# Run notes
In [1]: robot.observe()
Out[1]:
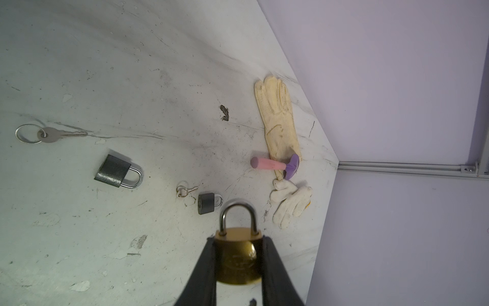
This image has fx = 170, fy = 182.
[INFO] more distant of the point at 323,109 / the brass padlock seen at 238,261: point at 323,109
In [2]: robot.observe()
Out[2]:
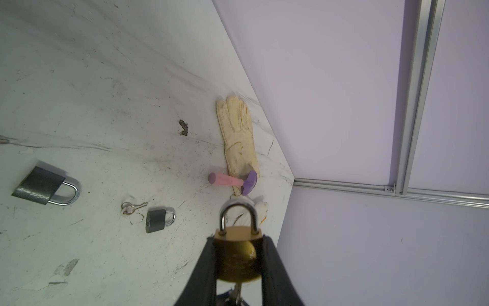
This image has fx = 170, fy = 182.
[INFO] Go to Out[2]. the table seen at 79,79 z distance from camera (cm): 23
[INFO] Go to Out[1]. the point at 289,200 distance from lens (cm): 48
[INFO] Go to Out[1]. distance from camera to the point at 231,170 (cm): 36
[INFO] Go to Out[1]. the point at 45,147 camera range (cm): 19
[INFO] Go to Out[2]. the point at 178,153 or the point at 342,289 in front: point at 178,153
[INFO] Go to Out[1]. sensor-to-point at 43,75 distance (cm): 19
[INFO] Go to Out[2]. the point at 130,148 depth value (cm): 27
